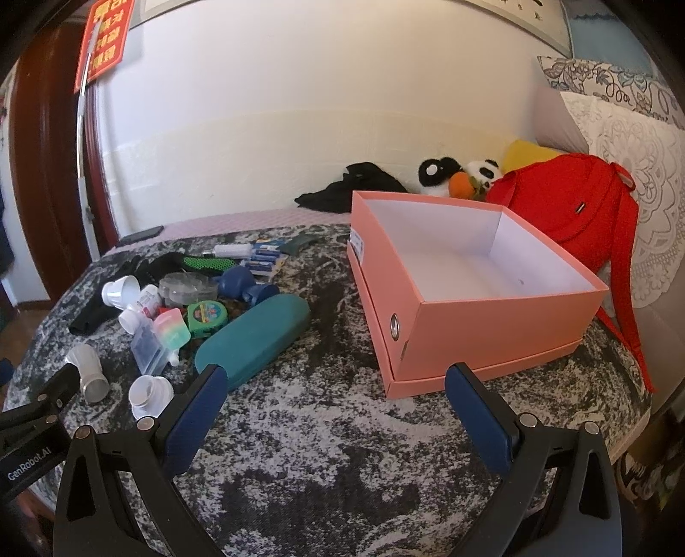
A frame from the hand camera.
hey which is further back, pixel 469,172 or pixel 249,383
=> pixel 469,172
Kindly provide the distance between pixel 308,497 and pixel 261,197. I need it in centimetres. No need to be exact.
=> 84
Report the depth value at pixel 308,497. I need it in centimetres. No need to be exact.
=> 18
distance pixel 384,107 and pixel 249,383
I need it in centimetres. No need to be exact.
=> 83
Let me know the depth of pixel 152,229. I need it in centimetres. No need to be exact.
=> 67
I'm trying to figure out if pixel 384,107 or pixel 261,197 is closer to the camera. Which?
=> pixel 384,107
Please tell me the depth of pixel 239,85 as seen from the camera. I need it in centimetres. No need to be exact.
=> 60
